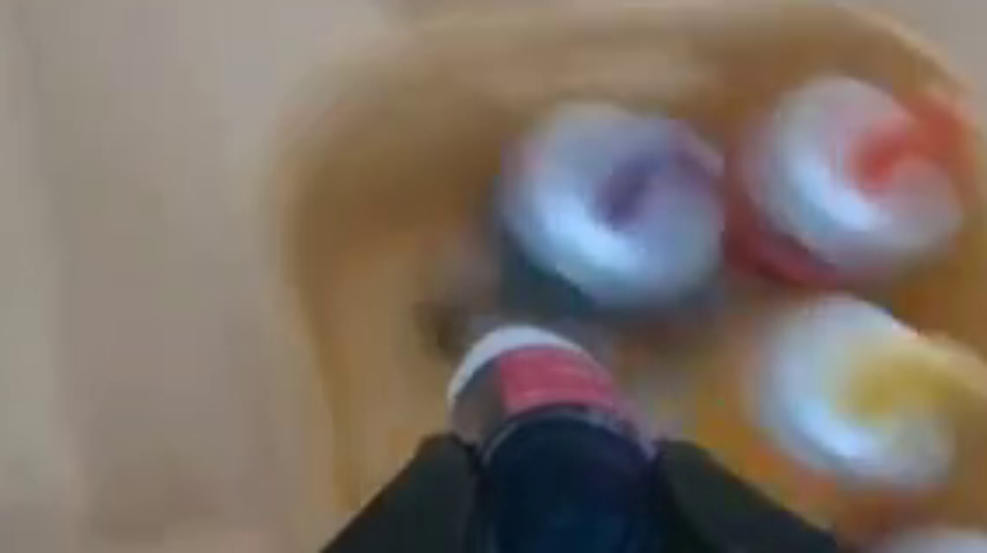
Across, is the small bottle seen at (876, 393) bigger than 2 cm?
yes

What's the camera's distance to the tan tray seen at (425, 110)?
22.2 cm

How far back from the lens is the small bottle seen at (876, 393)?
18.5 cm

